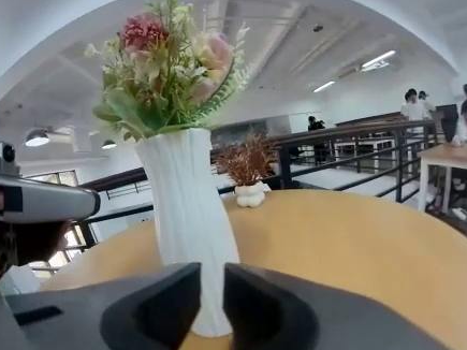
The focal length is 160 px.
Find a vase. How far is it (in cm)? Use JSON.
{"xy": [191, 218], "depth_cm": 12.7}
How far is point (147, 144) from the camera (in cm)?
12.6
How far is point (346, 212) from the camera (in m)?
0.337
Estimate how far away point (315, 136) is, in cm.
82.7
